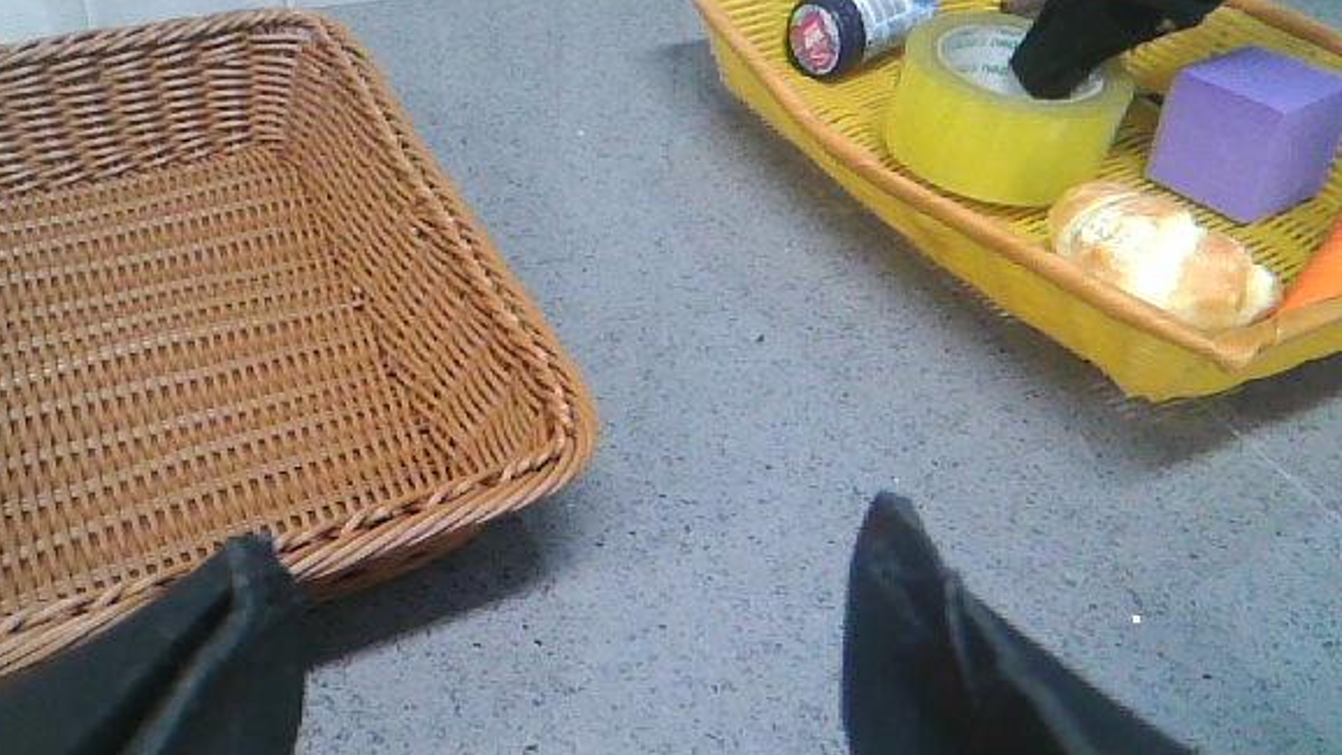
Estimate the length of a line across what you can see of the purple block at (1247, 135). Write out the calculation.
Actual size ≈ 7.9 cm
Opposite edges: (1222, 212), (1275, 53)
Size in the image = √((1275 - 1222)² + (212 - 53)²) = 168 px
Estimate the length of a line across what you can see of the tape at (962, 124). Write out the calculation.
Actual size ≈ 10.5 cm
Opposite edges: (901, 67), (1103, 155)
Size in the image = √((1103 - 901)² + (155 - 67)²) = 220 px
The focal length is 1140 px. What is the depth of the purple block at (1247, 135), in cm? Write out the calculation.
Distance from the camera = focal length × actual size / size in the image = 1140 × 7.9 / 168 = 53.6 cm
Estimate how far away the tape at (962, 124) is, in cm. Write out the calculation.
Distance from the camera = focal length × actual size / size in the image = 1140 × 10.5 / 220 = 54.4 cm
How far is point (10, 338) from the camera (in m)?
0.451
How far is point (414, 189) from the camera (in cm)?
45.2
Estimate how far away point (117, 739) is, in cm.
7.7
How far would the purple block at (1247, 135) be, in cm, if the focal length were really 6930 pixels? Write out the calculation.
Distance from the camera = focal length × actual size / size in the image = 6930 × 7.9 / 168 = 325.9 cm
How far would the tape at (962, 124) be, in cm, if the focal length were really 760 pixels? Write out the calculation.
Distance from the camera = focal length × actual size / size in the image = 760 × 10.5 / 220 = 36.3 cm
